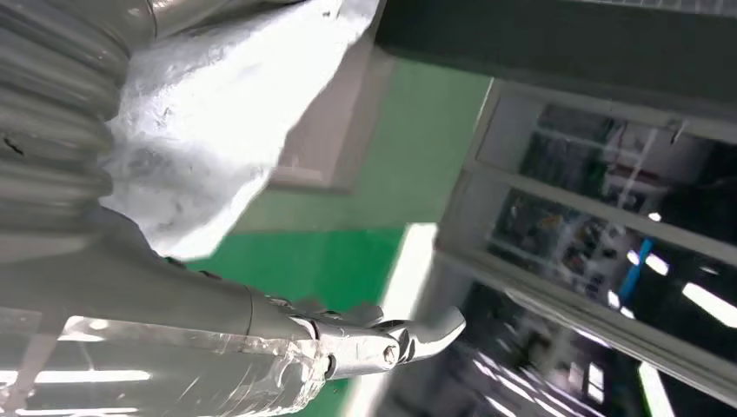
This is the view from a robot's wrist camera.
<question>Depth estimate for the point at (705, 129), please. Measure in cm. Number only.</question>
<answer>140.8</answer>
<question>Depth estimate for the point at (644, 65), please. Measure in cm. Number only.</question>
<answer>22.4</answer>
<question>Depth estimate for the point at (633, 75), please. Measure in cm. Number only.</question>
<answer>22.7</answer>
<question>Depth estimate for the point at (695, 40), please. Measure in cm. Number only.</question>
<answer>20.9</answer>
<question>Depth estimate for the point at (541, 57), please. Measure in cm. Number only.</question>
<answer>25.2</answer>
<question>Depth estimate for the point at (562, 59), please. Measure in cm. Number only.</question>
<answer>24.6</answer>
